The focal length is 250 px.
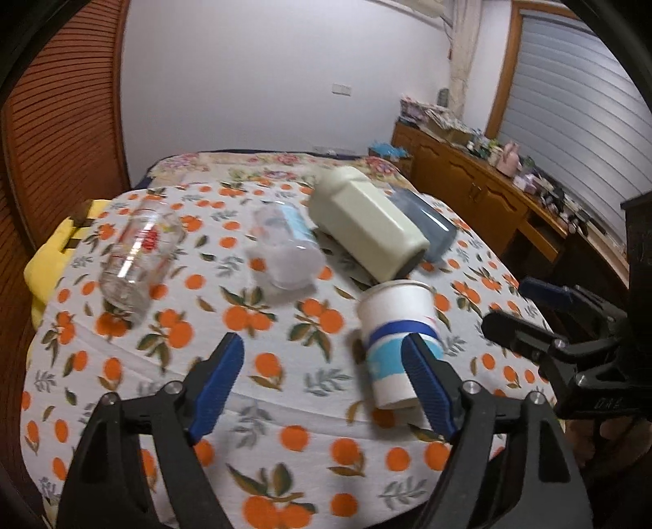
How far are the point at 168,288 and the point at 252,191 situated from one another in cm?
22.4

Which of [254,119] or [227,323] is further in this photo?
[254,119]

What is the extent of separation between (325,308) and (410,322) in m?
0.093

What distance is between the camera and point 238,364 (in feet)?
0.340

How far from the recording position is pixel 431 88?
5.895ft

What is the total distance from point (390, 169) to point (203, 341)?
139.8 centimetres

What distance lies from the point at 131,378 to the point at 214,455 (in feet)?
0.296

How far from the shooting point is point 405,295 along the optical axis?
0.174 metres

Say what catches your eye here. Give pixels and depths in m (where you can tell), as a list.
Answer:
- orange-print cloth (285, 407): 0.160 m
- paper cup (397, 342)

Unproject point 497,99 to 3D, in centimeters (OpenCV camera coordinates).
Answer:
(136.6, -135.6, 125.6)

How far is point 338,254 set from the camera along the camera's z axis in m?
0.300

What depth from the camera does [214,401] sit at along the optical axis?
0.076m

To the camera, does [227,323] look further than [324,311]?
No

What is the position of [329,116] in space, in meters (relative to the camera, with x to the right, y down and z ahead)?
(0.048, -1.332, 1.868)

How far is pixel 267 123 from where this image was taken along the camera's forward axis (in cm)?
177.5

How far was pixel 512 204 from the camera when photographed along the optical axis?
1085mm

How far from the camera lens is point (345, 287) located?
0.262 m

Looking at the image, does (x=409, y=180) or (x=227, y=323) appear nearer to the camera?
(x=227, y=323)
